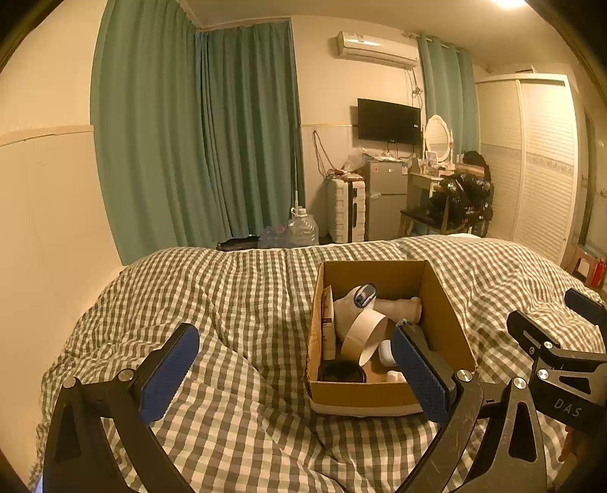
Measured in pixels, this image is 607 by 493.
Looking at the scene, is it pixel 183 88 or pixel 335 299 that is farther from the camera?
pixel 183 88

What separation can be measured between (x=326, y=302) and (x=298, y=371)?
4.57 inches

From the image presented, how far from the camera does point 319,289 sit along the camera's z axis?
1.145ft

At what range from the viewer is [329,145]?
2.112 metres

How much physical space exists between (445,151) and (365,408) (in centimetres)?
276.1

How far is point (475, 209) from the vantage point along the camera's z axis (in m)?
1.183

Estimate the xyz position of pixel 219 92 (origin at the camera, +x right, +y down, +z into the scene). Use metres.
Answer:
(-0.727, -1.608, 1.760)

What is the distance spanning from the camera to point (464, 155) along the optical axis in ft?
6.505

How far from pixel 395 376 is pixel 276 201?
2240 mm

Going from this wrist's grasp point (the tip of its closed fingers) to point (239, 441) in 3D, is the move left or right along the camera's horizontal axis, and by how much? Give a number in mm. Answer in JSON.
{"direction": "left", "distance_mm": 55}

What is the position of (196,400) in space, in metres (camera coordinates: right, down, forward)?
(-0.109, 0.158, 0.207)

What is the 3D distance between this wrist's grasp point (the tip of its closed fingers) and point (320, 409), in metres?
0.180

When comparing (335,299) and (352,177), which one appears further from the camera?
(352,177)

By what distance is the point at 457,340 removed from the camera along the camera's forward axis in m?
0.220

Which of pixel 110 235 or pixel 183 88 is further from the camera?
pixel 183 88

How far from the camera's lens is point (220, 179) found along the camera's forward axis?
7.102 feet

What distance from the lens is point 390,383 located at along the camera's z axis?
0.182m

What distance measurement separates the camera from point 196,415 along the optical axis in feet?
0.604

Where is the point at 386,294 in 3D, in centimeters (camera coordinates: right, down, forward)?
(16.5, 6.5, 39.1)

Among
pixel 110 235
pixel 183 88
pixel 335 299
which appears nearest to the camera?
pixel 335 299

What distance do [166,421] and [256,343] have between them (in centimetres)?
22.0

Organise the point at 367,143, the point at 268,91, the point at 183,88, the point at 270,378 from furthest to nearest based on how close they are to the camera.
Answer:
the point at 367,143 → the point at 268,91 → the point at 183,88 → the point at 270,378

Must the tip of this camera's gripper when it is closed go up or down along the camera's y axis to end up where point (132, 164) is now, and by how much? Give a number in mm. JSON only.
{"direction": "up", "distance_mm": 505}

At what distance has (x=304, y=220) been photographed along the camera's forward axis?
1.787m

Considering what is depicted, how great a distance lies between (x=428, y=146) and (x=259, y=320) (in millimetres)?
2554

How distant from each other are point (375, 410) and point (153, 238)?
1.249 meters

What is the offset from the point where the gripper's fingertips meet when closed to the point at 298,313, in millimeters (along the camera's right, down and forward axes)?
(8, 69, 296)
